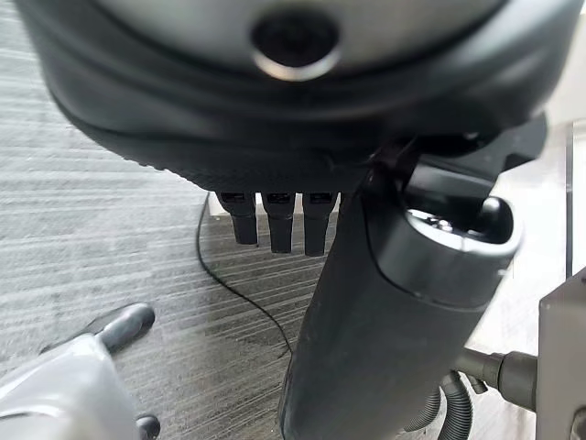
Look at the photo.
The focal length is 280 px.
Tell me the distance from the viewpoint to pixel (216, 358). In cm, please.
64.0
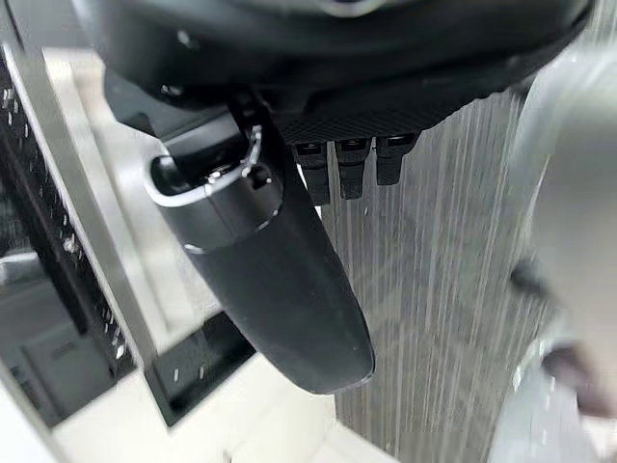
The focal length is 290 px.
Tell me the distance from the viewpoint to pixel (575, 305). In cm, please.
11.2
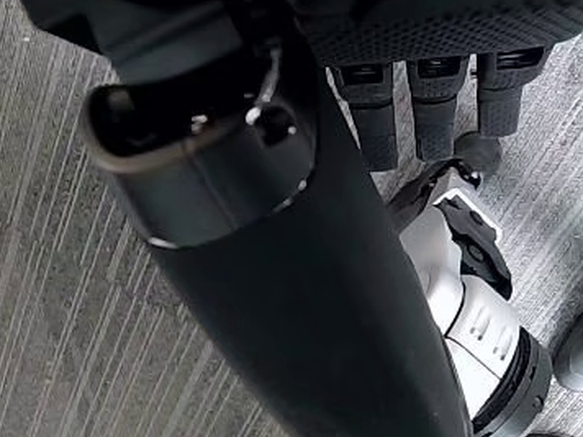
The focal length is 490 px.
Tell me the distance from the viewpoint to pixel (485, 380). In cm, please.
25.4
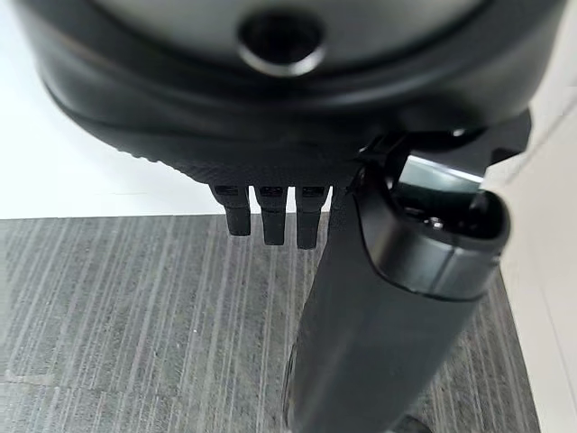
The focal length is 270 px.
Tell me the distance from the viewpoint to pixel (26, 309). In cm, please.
63.5
